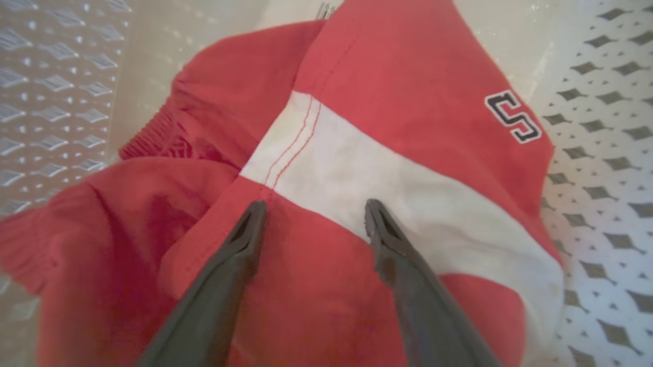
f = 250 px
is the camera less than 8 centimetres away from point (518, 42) No
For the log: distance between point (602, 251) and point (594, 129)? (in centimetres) 5.1 centimetres
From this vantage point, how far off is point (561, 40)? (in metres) 0.119 metres
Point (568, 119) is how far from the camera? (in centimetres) 11.1 centimetres
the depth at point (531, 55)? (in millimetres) 128 millimetres
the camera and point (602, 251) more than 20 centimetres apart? No
